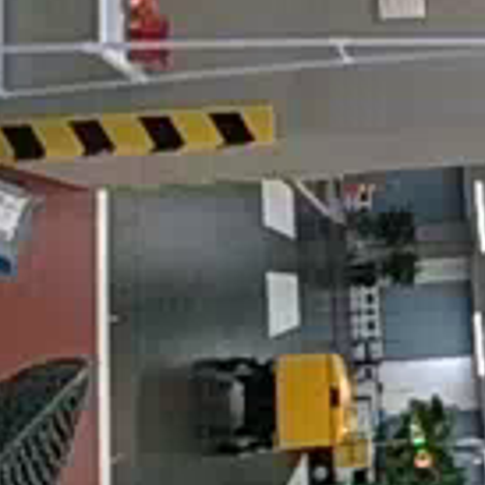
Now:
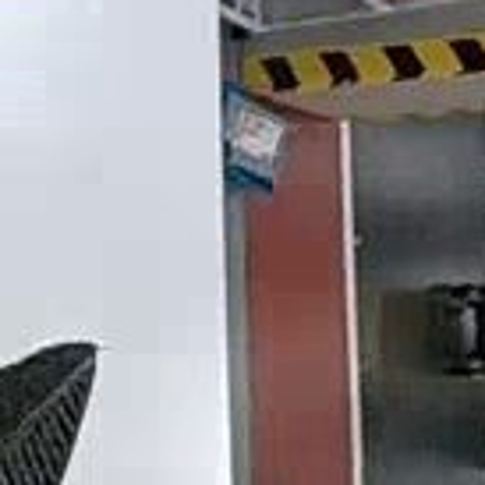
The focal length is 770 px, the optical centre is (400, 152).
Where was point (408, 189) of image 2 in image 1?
[173, 260]
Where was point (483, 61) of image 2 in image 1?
[244, 135]
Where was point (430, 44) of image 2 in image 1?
[189, 115]
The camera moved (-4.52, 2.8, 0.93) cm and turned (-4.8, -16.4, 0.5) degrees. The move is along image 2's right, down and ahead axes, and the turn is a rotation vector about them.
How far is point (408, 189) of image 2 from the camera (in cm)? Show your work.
In image 1: (173, 260)
Lens distortion: small
With the camera's turn undone = (173, 260) rotated by (4.8, 16.4, -0.5) degrees = (401, 192)
Shift in x = 401 - 408 = -7 px, too small to triangulate
Estimated depth ≈ 406.5 cm
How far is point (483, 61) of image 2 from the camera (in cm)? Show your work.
In image 1: (244, 135)
Lens distortion: small
With the camera's turn undone = (244, 135) rotated by (4.8, 16.4, -0.5) degrees = (466, 71)
Shift in x = 466 - 483 = -17 px
Pixels from centre = 466 - 400 = 66 px
Depth = (focal length · move right - pixels from centre · move ahead) / shift = (770 · (-4.52) - 66 · 0.93) / (-17) = (-3480.4 - 61.38) / (-17) = -3541.78 / (-17) = 208.3 cm
